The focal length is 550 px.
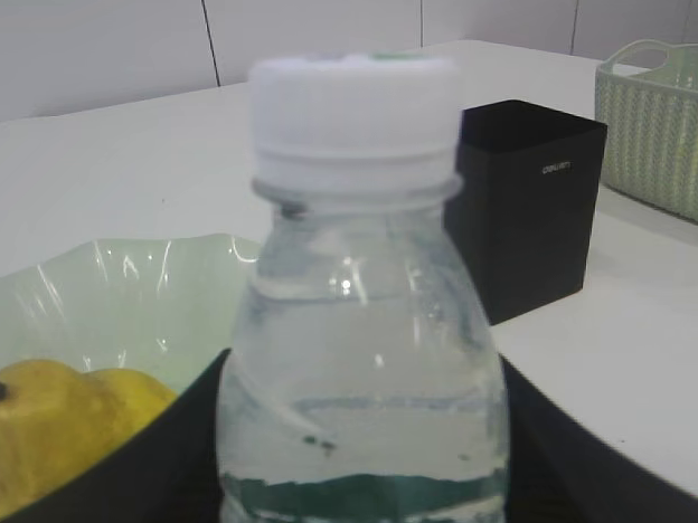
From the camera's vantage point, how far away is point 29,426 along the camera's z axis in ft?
0.53

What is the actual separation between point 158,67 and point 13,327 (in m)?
0.66

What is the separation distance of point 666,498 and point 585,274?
30.6cm

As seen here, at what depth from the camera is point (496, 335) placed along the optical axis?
0.30 metres

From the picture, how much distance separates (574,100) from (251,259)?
538 millimetres

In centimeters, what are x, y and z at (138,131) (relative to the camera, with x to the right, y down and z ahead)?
(-26.5, -16.4, 69.1)

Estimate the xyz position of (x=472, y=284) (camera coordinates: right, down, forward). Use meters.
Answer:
(0.070, 0.013, 0.310)

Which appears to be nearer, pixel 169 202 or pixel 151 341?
pixel 151 341

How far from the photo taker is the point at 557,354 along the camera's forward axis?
28.7 centimetres

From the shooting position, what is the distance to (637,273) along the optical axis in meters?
0.35

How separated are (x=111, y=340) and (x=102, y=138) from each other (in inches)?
18.28

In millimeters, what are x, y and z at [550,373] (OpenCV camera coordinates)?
(100, 56, 275)

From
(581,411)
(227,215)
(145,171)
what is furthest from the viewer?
(145,171)

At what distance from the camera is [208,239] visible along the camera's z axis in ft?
1.01

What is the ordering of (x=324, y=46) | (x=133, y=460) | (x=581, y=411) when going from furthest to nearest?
(x=324, y=46)
(x=581, y=411)
(x=133, y=460)

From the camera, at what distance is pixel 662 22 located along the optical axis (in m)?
1.31

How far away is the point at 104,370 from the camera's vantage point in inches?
7.92

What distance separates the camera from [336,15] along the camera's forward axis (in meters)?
0.93

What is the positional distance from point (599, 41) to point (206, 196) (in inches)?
43.34

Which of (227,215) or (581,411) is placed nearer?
(581,411)

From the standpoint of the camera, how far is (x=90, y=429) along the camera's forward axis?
6.83 inches

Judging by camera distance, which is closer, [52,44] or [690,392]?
[690,392]

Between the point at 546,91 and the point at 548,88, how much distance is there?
0.50 inches
